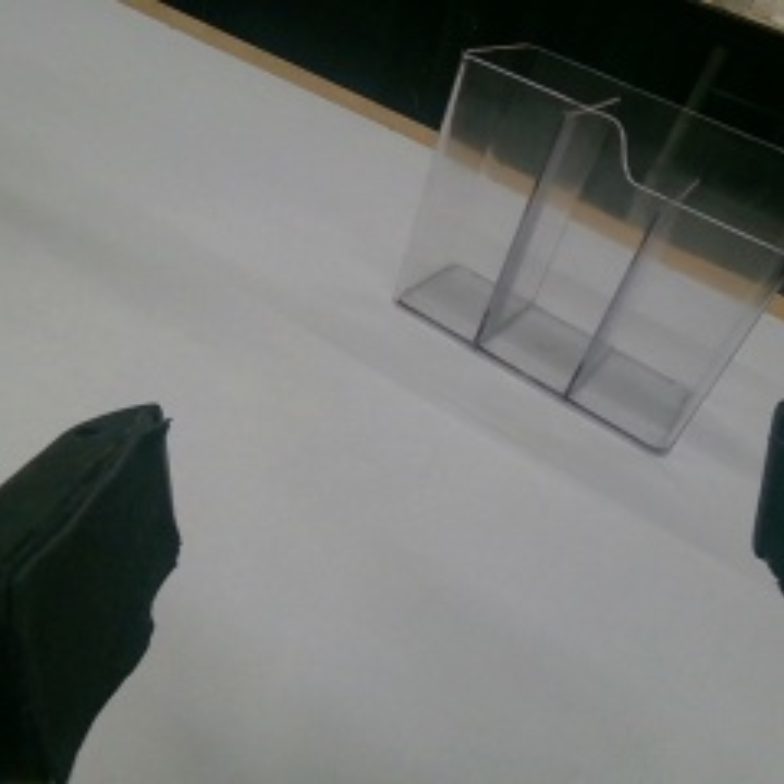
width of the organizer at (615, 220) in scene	12.3 centimetres
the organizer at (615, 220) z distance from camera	23.5 centimetres
